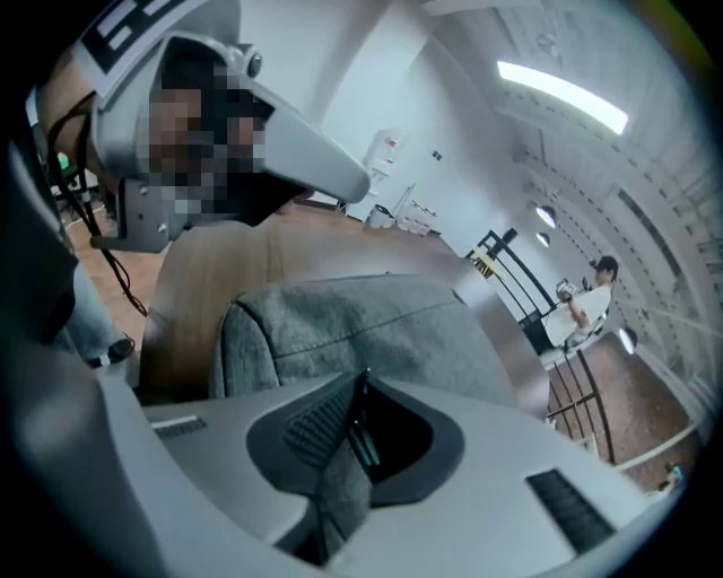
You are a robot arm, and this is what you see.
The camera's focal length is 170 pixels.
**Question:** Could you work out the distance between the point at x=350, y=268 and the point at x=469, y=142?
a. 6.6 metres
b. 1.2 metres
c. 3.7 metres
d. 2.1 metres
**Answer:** c.

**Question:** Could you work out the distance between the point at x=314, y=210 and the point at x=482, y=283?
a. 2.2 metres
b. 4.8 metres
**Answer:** a.

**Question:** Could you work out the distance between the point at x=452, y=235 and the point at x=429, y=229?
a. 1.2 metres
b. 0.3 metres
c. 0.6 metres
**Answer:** a.

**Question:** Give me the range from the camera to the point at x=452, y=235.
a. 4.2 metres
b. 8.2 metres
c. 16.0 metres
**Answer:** a.

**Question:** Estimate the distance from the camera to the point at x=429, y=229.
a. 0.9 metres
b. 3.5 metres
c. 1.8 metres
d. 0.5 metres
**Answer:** b.

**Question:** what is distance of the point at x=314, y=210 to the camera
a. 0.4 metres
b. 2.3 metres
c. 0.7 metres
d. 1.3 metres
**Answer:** b.

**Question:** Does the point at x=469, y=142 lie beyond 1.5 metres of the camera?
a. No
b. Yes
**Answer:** b.

